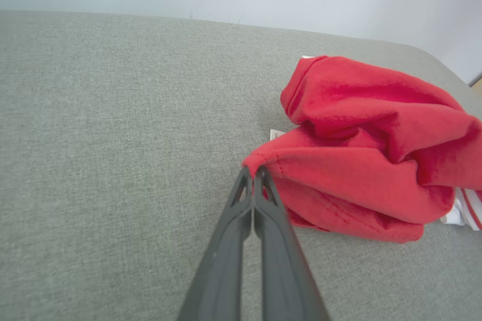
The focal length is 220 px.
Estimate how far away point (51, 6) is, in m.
0.352
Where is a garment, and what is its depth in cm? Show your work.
Position in the image: (386, 146)
Endpoints: (381, 240), (412, 76)
Apparent size = √((412 − 381)² + (240 − 76)²) = 167 px
Actual size ≈ 11.3 cm
Distance = focal length × actual size / apparent size = 220 × 11.3 / 167 = 14.9 cm
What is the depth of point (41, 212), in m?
0.115
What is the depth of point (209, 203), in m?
0.142
